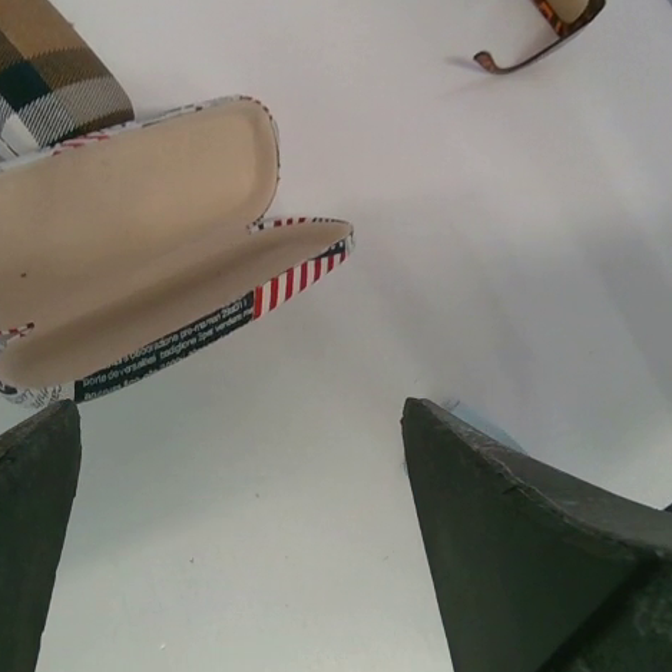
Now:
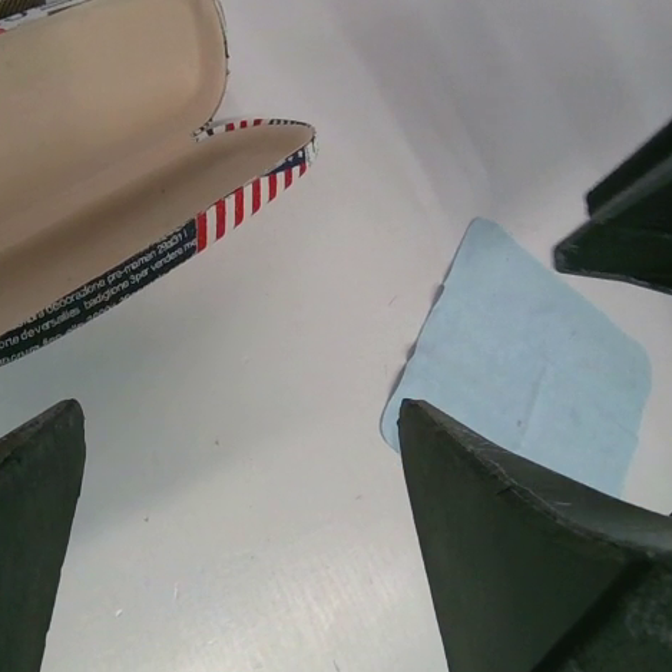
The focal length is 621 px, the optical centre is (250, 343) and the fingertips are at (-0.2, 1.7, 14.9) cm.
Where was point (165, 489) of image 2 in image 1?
[210, 532]
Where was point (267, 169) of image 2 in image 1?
[313, 255]
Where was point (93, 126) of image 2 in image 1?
[165, 217]
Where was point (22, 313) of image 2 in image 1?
[108, 357]
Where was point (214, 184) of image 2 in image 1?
[265, 267]
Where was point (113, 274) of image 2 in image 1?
[185, 331]
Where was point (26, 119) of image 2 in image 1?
[114, 207]
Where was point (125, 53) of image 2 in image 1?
[197, 159]
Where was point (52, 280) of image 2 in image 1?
[124, 337]
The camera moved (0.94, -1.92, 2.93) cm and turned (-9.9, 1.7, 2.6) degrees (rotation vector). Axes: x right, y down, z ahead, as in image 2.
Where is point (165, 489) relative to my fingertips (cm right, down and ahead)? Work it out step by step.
Same point in image 1: (210, 532)
Lens distortion: small
With the camera's turn undone = (210, 532) rotated by (9.9, -1.7, -2.6) degrees = (199, 422)
Shift in y = 422 - 489 = -67 px
Pixels from centre = 422 - 343 = 79 px
Depth = (focal length × move down - pixels from centre × move ahead) / shift = (621 × (-1.92) - 79 × 2.93) / (-67) = (-1192.32 - 231.47) / (-67) = -1423.79 / (-67) = 21.3 cm
Right of the camera = (x - centre x) × depth / focal length = (165 - 250) × 21.3 / 621 = -2.9 cm
Down from the camera = (y - centre y) × depth / focal length = (489 - 343) × 21.3 / 621 = 5.0 cm
From the fingertips = (right, down, depth) - fingertips = (-2.9, 5.0, 21.3) - (-0.2, 1.7, 14.9) = (-2.7, 3.3, 6.4) cm
Would closing now pinch that exact spot? no
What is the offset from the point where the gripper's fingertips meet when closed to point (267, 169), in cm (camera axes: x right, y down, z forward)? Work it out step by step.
Same point in image 1: (313, 255)
Lens distortion: small
With the camera's turn undone = (313, 255) rotated by (9.9, -1.7, -2.6) degrees = (290, 140)
Shift in y = 140 - 169 = -29 px
Pixels from centre = 140 - 343 = -203 px
Depth = (focal length × move down - pixels from centre × move ahead) / shift = (621 × (-1.92) - (-203) × 2.93) / (-29) = (-1192.32 - (-594.79)) / (-29) = -597.53 / (-29) = 20.6 cm
Right of the camera = (x - centre x) × depth / focal length = (267 - 250) × 20.6 / 621 = 0.6 cm
Down from the camera = (y - centre y) × depth / focal length = (169 - 343) × 20.6 / 621 = -5.8 cm
From the fingertips = (right, down, depth) - fingertips = (0.6, -5.8, 20.6) - (-0.2, 1.7, 14.9) = (0.8, -7.5, 5.7) cm
Would closing now pinch that exact spot? no
